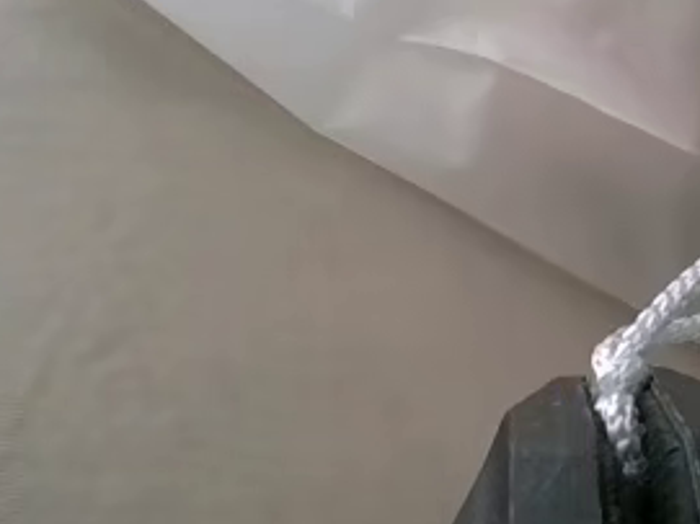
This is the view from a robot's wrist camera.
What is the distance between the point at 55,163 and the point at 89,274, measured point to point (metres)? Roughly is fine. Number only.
0.02

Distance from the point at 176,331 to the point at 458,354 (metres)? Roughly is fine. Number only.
0.04

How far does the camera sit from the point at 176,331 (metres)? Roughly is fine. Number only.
0.13

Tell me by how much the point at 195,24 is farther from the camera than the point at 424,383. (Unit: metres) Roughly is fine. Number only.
0.04

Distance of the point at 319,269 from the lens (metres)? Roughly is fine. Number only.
0.15

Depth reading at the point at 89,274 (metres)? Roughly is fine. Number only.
0.14

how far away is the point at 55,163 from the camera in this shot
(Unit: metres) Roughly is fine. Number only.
0.15

